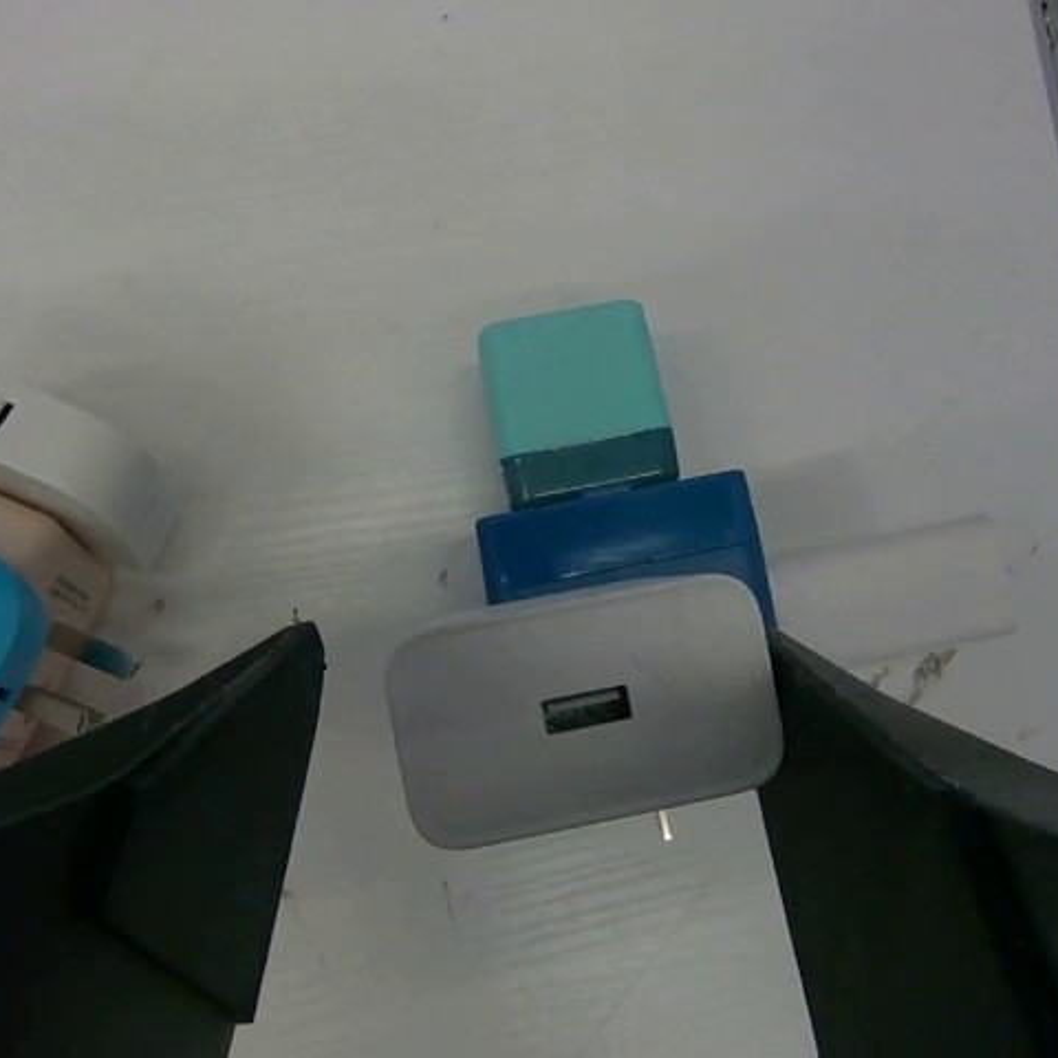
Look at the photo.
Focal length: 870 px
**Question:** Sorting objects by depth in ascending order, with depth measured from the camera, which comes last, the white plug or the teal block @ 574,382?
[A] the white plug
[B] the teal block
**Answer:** [B]

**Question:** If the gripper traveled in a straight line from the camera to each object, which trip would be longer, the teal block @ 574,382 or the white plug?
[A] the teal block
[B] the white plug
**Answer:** [A]

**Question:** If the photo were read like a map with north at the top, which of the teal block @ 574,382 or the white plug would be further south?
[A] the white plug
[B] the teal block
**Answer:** [A]

